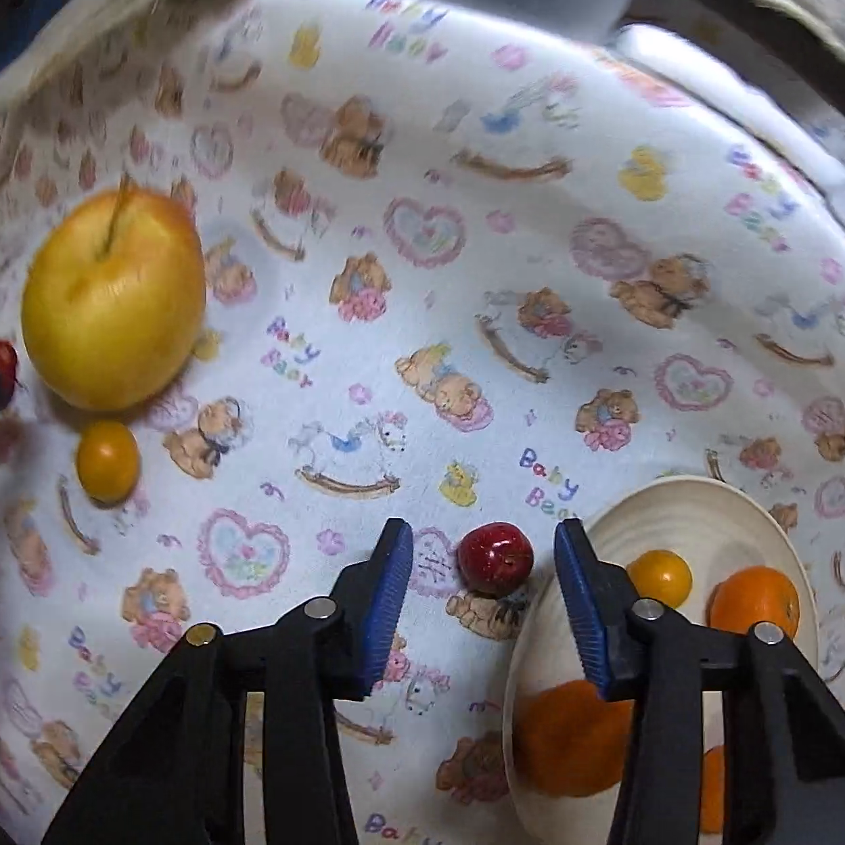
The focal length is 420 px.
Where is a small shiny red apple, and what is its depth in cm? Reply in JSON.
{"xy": [492, 553], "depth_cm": 14.0}
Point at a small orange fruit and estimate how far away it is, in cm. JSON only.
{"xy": [658, 574], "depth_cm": 14.8}
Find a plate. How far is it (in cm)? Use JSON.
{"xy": [703, 519], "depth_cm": 18.2}
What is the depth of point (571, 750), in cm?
9.3
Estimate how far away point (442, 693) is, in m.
0.127
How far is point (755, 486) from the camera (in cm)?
19.3
